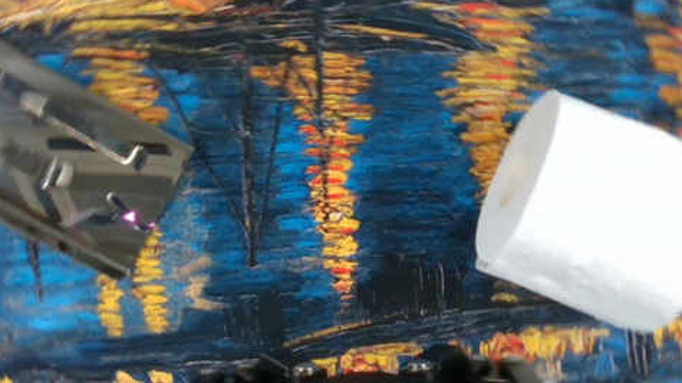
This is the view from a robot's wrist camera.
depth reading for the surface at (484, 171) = 17.6 inches.
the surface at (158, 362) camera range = 18.1 inches.
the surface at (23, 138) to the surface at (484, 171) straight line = 12.4 inches.
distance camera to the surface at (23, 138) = 17.8 inches.
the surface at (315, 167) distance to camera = 17.7 inches.
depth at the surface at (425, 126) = 17.5 inches.
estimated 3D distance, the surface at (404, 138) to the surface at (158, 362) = 9.1 inches.
